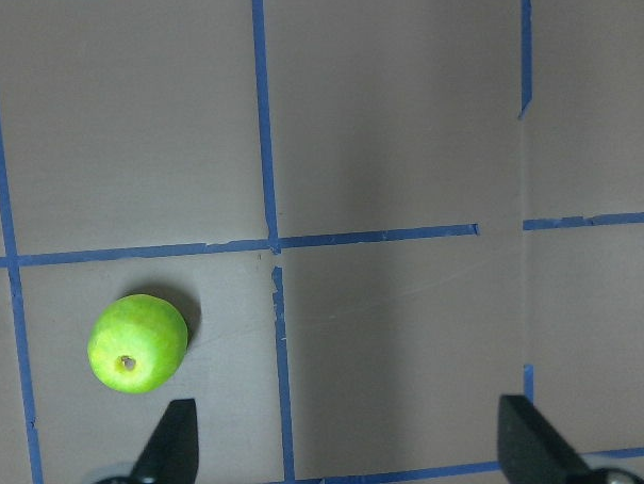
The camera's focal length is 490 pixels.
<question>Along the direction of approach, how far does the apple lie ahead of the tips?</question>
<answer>236 millimetres</answer>
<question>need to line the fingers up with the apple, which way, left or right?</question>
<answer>left</answer>
